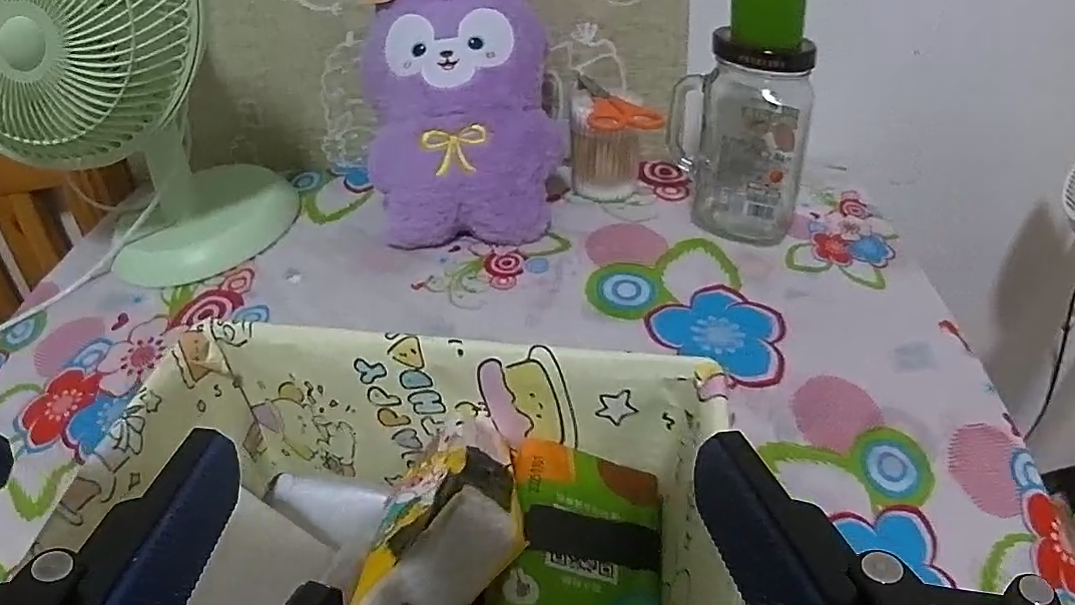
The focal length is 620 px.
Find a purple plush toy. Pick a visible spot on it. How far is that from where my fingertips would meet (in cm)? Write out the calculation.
Where the fingertips would meet: at (470, 438), depth ≈ 12.9 cm
Purple plush toy: at (460, 105), depth ≈ 39.5 cm
Forward = object depth − fingertip depth = 39.5 − 12.9 = 26.6 cm
Right of the fingertips ≈ -0.4 cm
Down from the fingertips ≈ -14.3 cm
Straight-line distance = √(forward² + right² + down²) = √(26.6² + (-0.4)² + (-14.3)²) = 30.2 cm
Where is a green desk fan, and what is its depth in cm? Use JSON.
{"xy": [64, 33], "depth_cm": 27.9}
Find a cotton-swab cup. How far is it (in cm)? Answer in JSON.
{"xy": [605, 147], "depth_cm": 43.9}
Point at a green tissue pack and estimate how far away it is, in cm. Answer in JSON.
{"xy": [586, 568], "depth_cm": 16.3}
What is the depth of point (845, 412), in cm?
26.9
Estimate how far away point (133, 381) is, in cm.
34.1
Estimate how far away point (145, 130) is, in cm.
35.6
